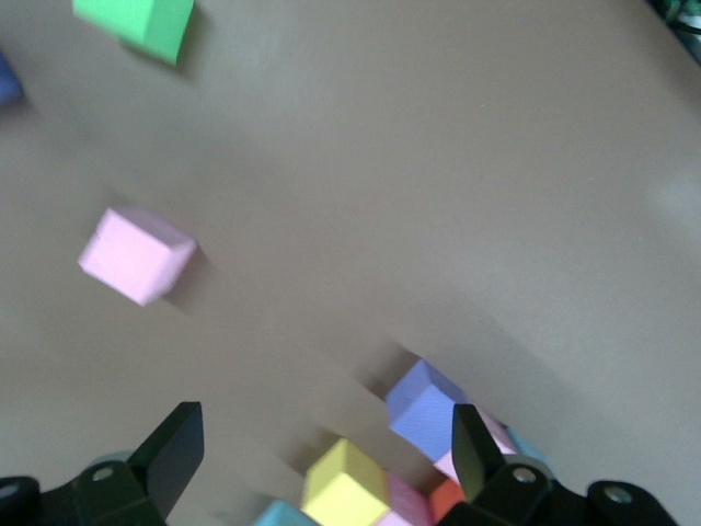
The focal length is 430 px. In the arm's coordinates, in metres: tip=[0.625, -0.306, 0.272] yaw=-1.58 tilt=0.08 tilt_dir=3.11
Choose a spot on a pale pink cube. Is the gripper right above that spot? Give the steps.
Pale pink cube: pixel (136, 254)
Where the gripper would land: (344, 284)
Offset right in the picture ≈ -0.181 m
Offset up in the picture ≈ 0.042 m
Picture right, in the arm's axes = (cos(yaw), sin(yaw)) = (cos(-1.58), sin(-1.58)) = (-0.009, -1.000)
Picture up, in the arm's axes = (-sin(yaw), cos(yaw)) = (1.000, -0.009)
Move = offset right · picture right + offset up · picture up = -0.181 · (-0.009, -1.000) + 0.042 · (1.000, -0.009) = (0.044, 0.181) m
New position = tip + move = (0.625, -0.306) + (0.044, 0.181) = (0.669, -0.125) m
Distance to move = √(0.044² + 0.181²) = 0.186 m
Lined up (within 0.02 m)? 0.186 ≥ 0.02, so no
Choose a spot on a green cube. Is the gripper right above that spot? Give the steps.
Green cube: pixel (136, 22)
Where the gripper would land: (344, 284)
Offset right in the picture ≈ -0.159 m
Offset up in the picture ≈ 0.231 m
Picture right, in the arm's axes = (cos(yaw), sin(yaw)) = (cos(-1.58), sin(-1.58)) = (-0.009, -1.000)
Picture up, in the arm's axes = (-sin(yaw), cos(yaw)) = (1.000, -0.009)
Move = offset right · picture right + offset up · picture up = -0.159 · (-0.009, -1.000) + 0.231 · (1.000, -0.009) = (0.232, 0.157) m
New position = tip + move = (0.625, -0.306) + (0.232, 0.157) = (0.857, -0.149) m
Distance to move = √(0.232² + 0.157²) = 0.280 m
Lined up (within 0.02 m)? 0.280 ≥ 0.02, so no
